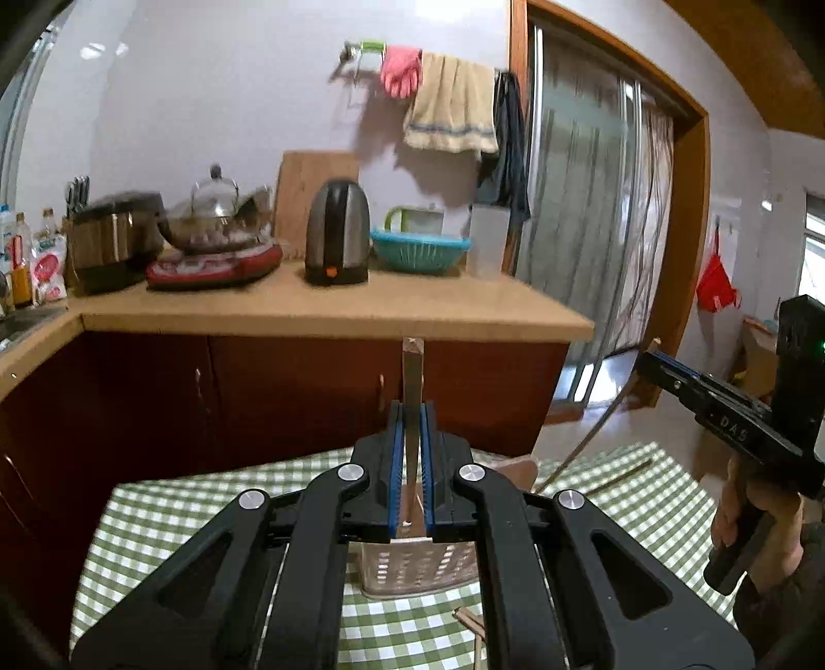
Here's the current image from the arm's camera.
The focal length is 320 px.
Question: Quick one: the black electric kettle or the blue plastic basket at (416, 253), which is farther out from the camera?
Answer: the blue plastic basket

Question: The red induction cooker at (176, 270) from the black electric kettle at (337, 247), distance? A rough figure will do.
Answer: 14 inches

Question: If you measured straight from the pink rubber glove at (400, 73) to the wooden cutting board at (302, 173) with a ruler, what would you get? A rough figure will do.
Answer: 17 inches

